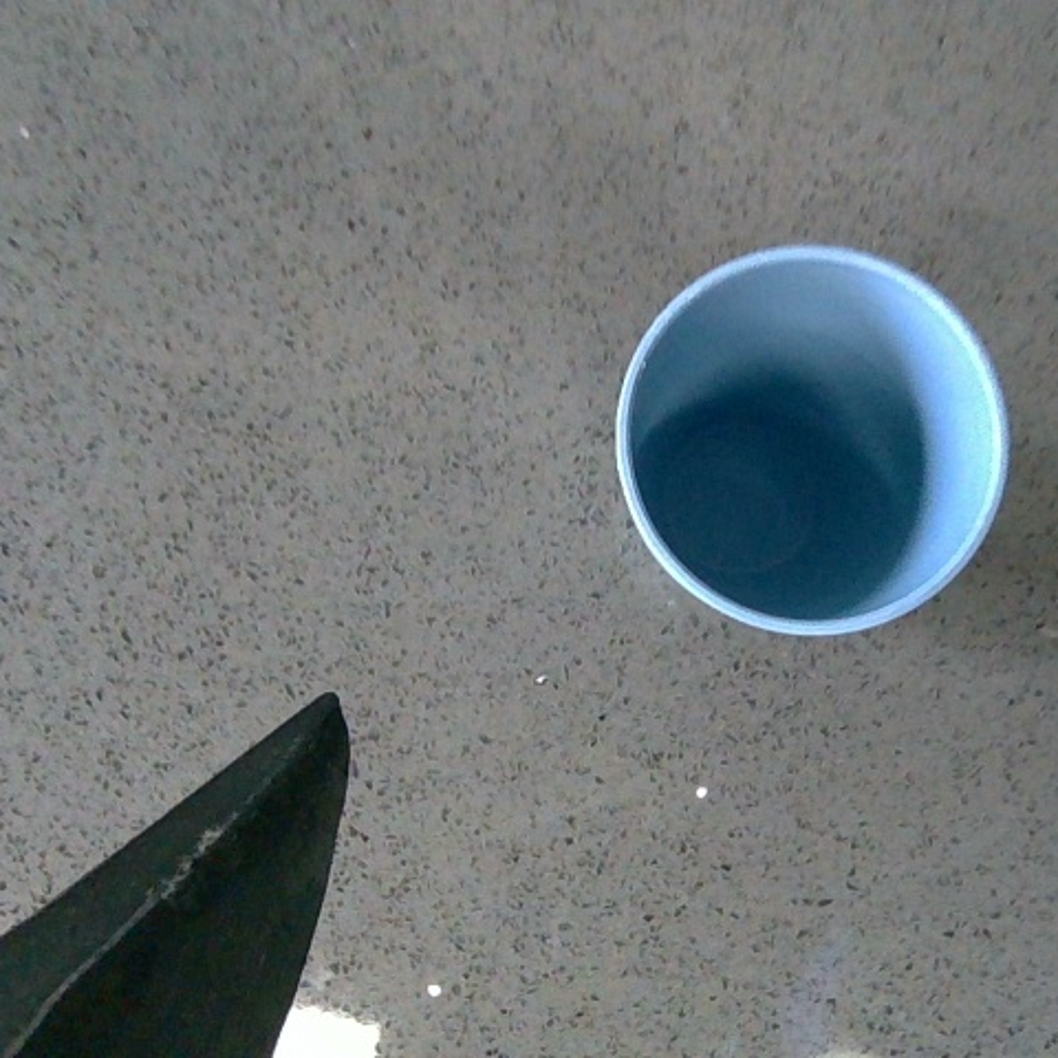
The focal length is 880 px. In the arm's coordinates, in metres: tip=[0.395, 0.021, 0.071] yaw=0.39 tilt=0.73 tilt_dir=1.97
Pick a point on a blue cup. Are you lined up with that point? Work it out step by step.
Blue cup: at (816, 441)
Going straight down, the gripper lands at: (644, 726)
Error right in the picture: about 0.050 m
Error up in the picture: about 0.085 m
Picture right, in the arm's axes = (cos(yaw), sin(yaw)) = (cos(0.39), sin(0.39)) = (0.925, 0.380)
Picture up, in the arm's axes = (-sin(yaw), cos(yaw)) = (-0.380, 0.925)
Move = error right * picture right + error up * picture up = 0.050 * (0.925, 0.380) + 0.085 * (-0.380, 0.925) = (0.014, 0.098) m
Target = tip + move = (0.395, 0.021) + (0.014, 0.098) = (0.409, 0.119) m
Distance to move = sqrt(0.014^2 + 0.098^2) = 0.099 m
Lined up (within 0.02 m)? 0.099 >= 0.02, so no
